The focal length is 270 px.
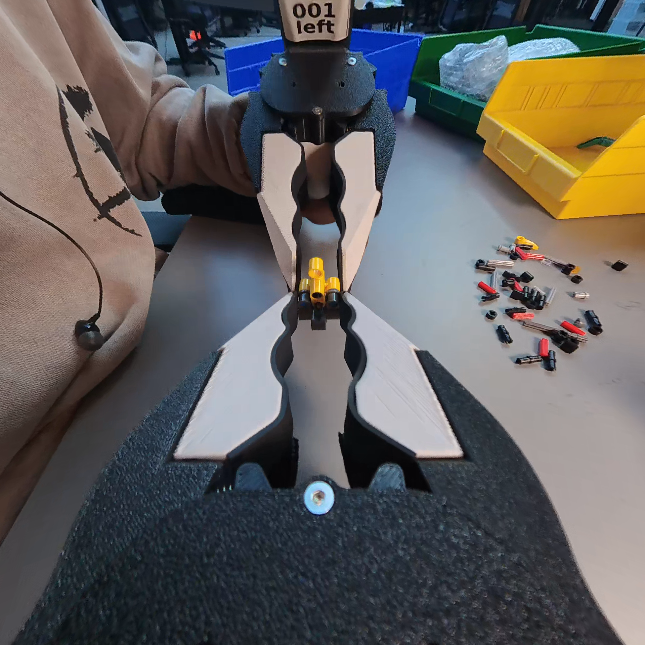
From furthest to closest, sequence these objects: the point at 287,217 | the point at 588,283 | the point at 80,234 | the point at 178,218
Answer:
the point at 178,218, the point at 588,283, the point at 80,234, the point at 287,217

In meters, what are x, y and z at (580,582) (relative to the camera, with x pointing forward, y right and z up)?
(0.045, 0.043, -0.043)

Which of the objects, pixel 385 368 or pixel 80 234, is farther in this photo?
pixel 80 234

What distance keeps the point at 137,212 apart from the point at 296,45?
170 mm

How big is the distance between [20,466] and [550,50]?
80.2 centimetres

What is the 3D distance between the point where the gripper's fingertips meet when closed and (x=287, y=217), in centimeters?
5.1

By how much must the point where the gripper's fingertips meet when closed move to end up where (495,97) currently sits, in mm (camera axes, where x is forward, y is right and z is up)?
(215, 234, 292)

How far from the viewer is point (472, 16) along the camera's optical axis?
3085 millimetres

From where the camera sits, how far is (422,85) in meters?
0.480

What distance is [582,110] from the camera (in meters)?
0.389

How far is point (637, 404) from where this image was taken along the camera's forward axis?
0.589 ft

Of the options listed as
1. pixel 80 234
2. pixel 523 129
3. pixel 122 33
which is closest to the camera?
pixel 80 234

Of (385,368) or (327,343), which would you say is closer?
(385,368)

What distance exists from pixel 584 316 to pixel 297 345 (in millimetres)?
238

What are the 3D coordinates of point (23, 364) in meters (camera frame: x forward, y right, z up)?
(0.142, -0.157, -0.022)

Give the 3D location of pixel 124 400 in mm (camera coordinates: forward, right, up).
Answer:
(186, -136, -53)

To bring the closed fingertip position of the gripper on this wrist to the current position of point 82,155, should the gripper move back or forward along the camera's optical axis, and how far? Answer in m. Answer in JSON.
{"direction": "forward", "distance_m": 0.031}

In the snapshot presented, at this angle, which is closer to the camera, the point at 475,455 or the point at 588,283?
the point at 475,455

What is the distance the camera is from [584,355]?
0.202 m

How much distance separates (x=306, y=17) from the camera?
0.510 feet

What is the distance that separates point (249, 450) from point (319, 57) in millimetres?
227

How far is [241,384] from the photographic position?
3.18 inches

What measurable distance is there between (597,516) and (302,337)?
0.199 m

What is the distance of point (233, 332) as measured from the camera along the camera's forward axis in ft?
0.722

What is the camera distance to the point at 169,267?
0.268 meters

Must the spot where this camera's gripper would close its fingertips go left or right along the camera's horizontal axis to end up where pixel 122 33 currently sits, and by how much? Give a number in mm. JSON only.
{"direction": "left", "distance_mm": 1784}

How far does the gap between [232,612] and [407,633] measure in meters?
0.025
